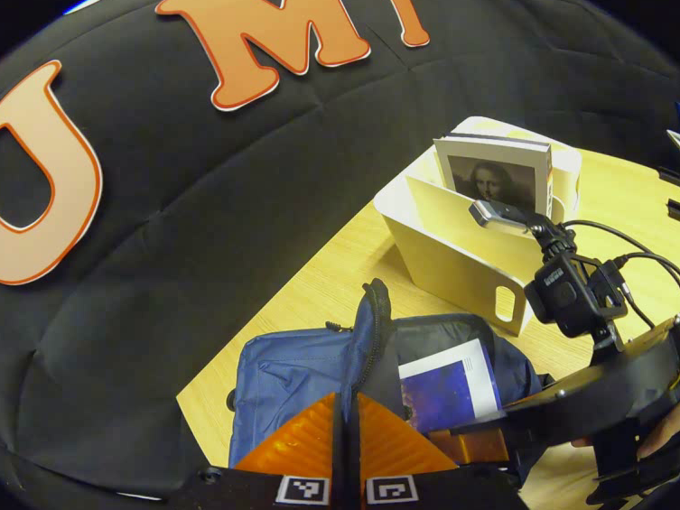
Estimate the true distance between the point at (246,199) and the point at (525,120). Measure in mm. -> Roughly 1093 mm.
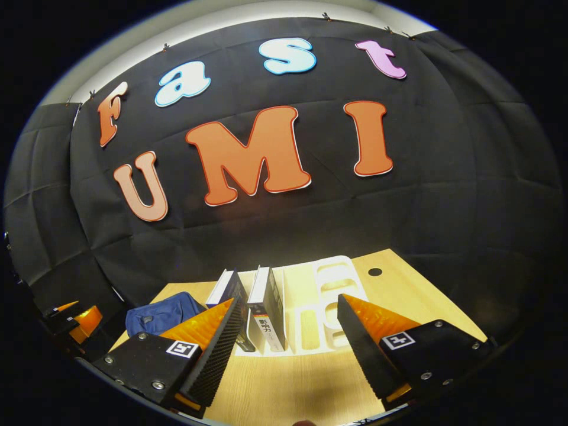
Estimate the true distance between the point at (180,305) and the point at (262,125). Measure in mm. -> Roughly 705 mm.
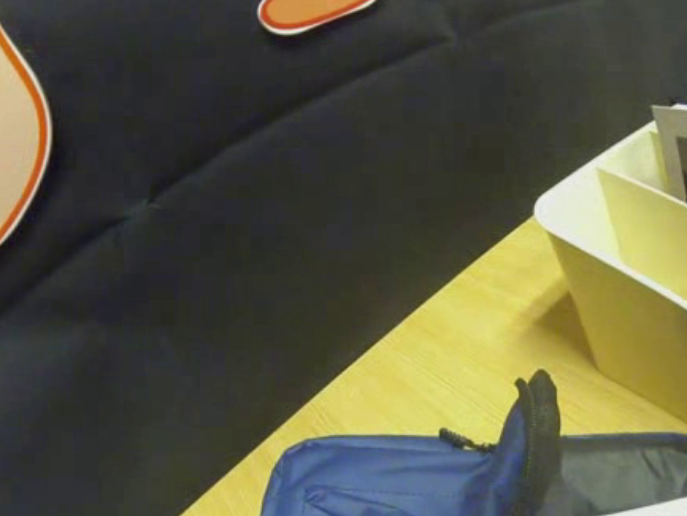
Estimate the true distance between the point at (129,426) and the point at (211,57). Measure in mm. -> Roughly 401 mm.
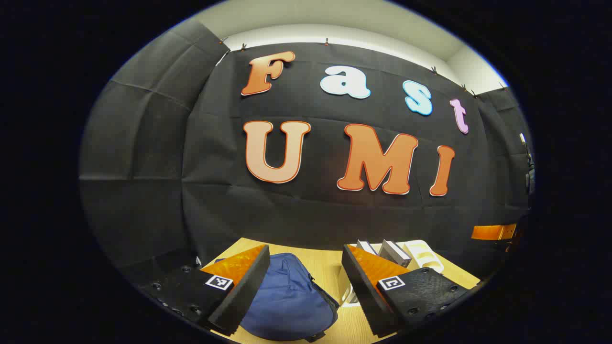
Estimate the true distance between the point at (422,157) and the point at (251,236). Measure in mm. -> Roughly 1019 mm.
